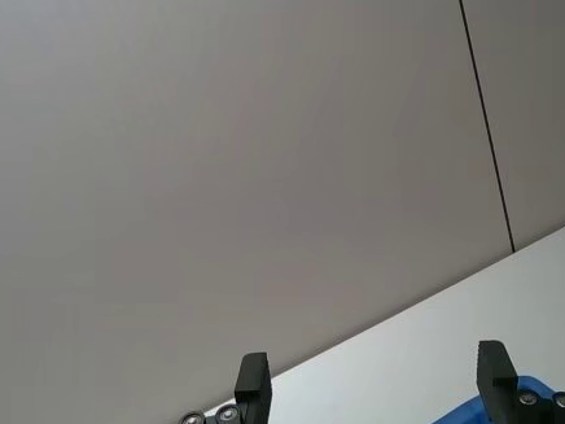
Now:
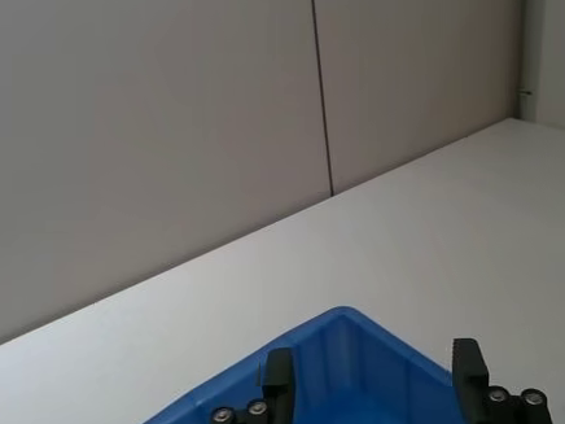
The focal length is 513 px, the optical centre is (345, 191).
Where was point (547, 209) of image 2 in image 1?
out of view
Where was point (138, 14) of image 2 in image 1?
[321, 112]
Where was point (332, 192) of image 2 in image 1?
[513, 248]
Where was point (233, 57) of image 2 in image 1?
[405, 133]
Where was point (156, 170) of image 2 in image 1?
[345, 241]
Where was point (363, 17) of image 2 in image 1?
[529, 72]
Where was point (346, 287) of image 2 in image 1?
[532, 348]
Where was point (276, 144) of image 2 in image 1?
[452, 206]
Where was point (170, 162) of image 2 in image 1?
[357, 233]
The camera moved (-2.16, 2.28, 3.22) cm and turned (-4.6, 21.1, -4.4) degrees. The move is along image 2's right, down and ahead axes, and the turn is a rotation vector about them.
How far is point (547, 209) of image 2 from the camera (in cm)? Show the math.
In image 1: out of view, so can't triangulate
Depth by eye ≈ 62.0 cm
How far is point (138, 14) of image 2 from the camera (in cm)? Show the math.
In image 1: (321, 112)
Lens distortion: small
Corrected for the turn = (321, 112) rotated by (4.6, -21.1, 4.4) degrees = (126, 50)
Shift in y = 50 - 14 = 36 px
Pixels from centre = 50 - 191 = -141 px
Depth = (focal length · move down - pixels from centre · move ahead) / shift = (513 · 2.28 - (-141) · 3.22) / 36 = (1169.64 - (-454.02)) / 36 = 1623.66 / 36 = 45.1 cm
